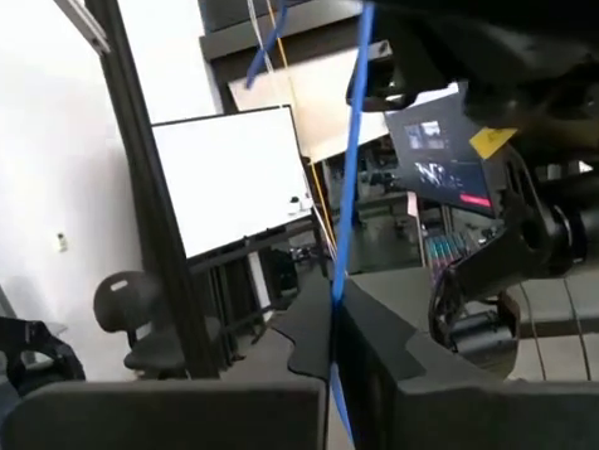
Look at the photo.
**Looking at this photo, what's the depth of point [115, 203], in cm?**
285.0 cm

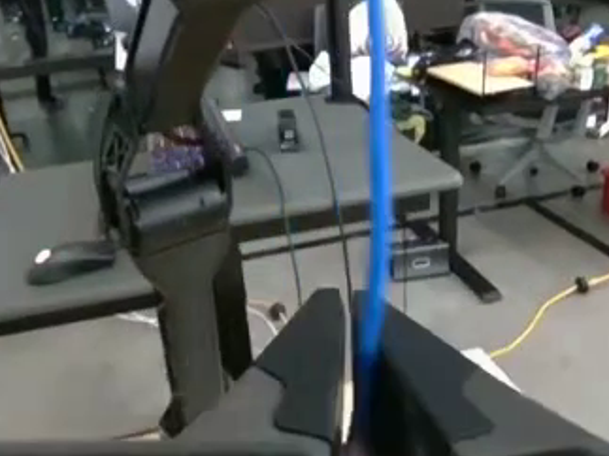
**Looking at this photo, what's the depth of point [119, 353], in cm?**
223.8 cm

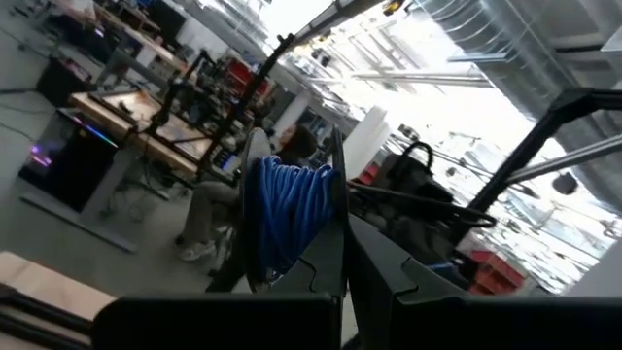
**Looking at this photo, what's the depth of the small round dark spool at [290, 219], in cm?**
11.8 cm

